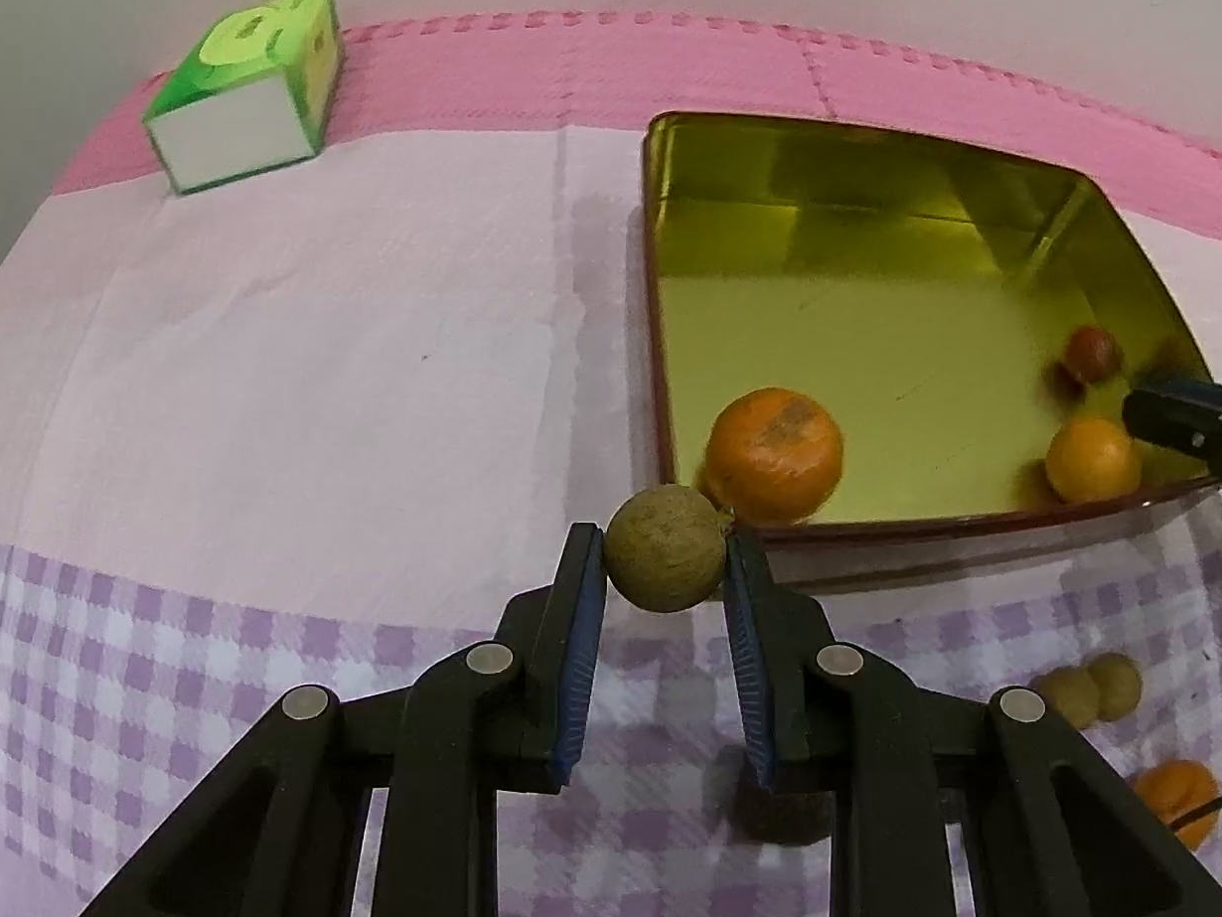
If this photo were converted to a disparity image with closer points shown lighter, which would be darker, the orange seen at (x=776, y=453) or the brown fruit seen at (x=666, y=537)? Format: JSON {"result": "the orange"}
Using a heat-style depth colormap where near is light and far is dark, would the brown fruit seen at (x=666, y=537) or the orange seen at (x=776, y=453) be the darker patch? Answer the orange seen at (x=776, y=453) or the brown fruit seen at (x=666, y=537). Format: JSON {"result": "the orange"}
